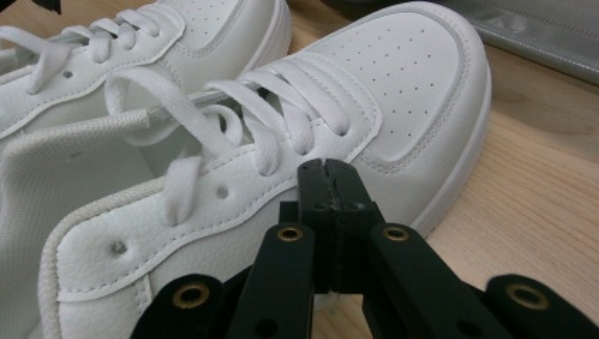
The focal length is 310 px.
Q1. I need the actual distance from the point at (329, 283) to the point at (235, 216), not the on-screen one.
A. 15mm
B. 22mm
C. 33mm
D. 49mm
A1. C

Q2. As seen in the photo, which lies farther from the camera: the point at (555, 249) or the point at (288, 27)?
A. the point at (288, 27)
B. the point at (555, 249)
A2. A

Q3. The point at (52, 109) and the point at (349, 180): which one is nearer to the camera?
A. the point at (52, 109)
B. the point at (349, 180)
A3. B

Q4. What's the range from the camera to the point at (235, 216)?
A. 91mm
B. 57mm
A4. A

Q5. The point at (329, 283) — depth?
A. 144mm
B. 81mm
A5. B

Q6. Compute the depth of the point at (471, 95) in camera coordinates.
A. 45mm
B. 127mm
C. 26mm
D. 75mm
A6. B

